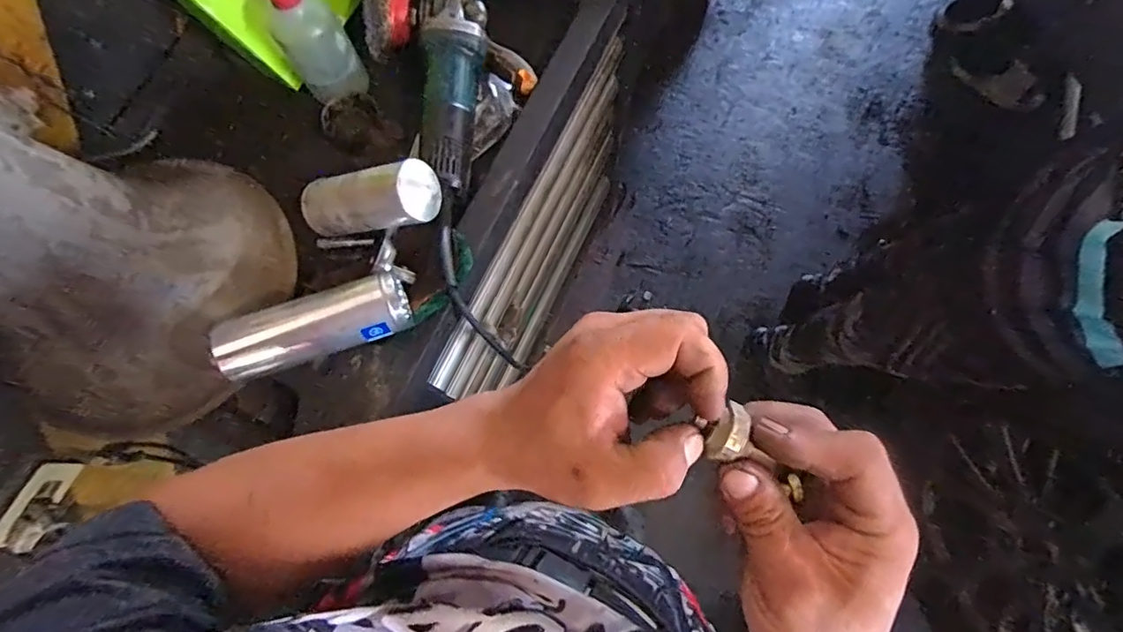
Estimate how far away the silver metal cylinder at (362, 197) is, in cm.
54.4
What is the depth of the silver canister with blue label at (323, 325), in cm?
52.2
